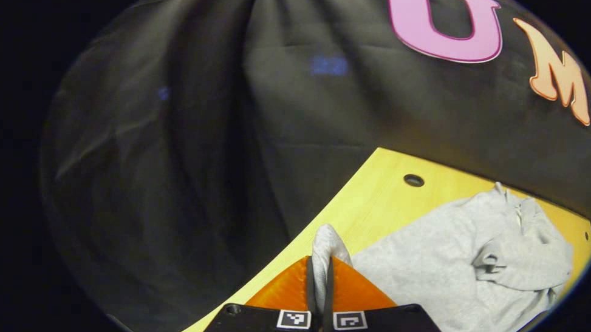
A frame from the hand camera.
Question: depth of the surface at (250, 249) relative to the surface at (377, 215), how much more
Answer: Close to 14 inches.

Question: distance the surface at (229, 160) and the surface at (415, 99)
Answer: I get 21 inches.

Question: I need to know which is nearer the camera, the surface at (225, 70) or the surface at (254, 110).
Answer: The surface at (225, 70), by the look of it.

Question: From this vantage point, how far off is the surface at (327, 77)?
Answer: About 19 inches from the camera.

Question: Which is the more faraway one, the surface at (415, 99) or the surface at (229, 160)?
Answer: The surface at (229, 160) is further away.

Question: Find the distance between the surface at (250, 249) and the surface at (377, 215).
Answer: Looks like 21 inches.

